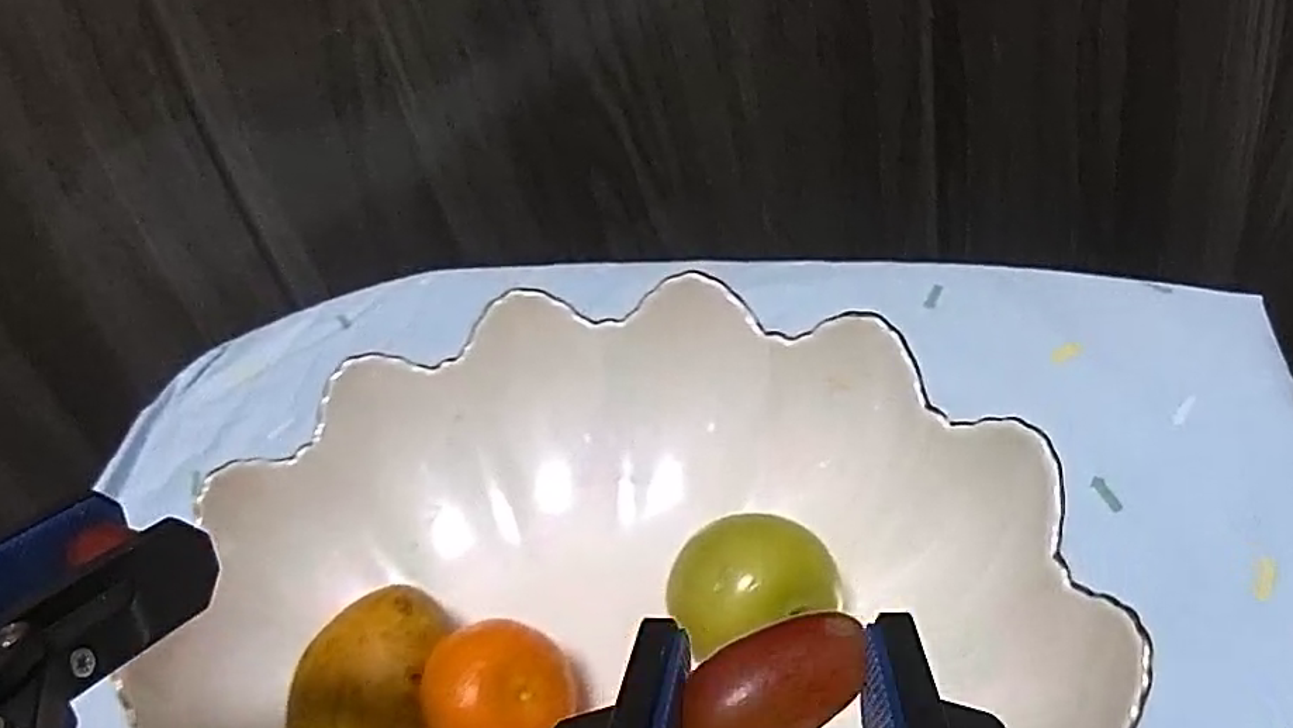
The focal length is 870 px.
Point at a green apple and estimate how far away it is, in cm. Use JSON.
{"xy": [747, 572], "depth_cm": 22.4}
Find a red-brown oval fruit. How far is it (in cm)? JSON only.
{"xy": [763, 692], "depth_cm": 11.2}
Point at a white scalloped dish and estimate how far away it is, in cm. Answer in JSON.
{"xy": [536, 476], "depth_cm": 29.2}
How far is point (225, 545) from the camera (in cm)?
24.2
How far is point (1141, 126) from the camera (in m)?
0.396
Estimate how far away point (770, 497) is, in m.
0.277
